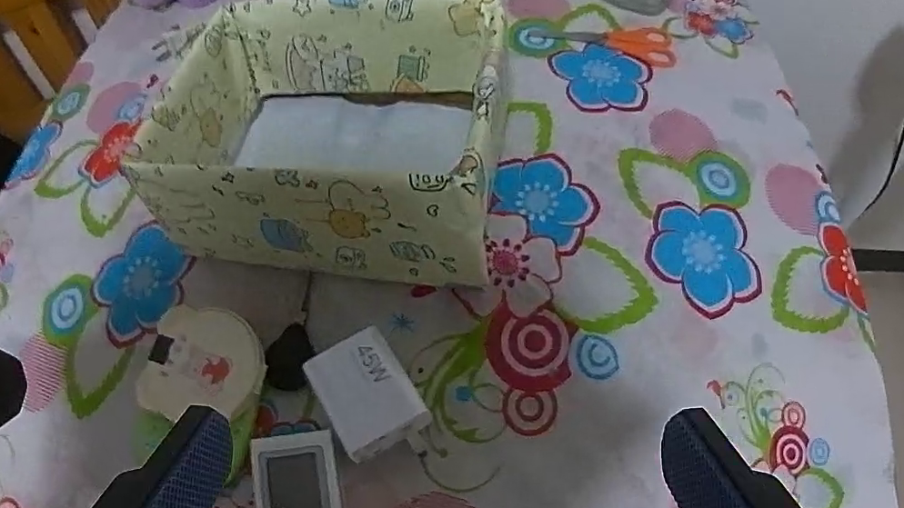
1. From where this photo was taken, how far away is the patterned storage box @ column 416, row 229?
Its depth is about 27.0 cm.
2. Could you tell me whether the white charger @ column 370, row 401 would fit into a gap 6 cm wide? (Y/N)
Y.
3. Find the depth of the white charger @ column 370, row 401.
Approximately 27.1 cm.
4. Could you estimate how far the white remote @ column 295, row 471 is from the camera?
Roughly 25.9 cm.
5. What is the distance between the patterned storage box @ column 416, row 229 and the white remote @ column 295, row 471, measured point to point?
The distance is about 13.5 cm.
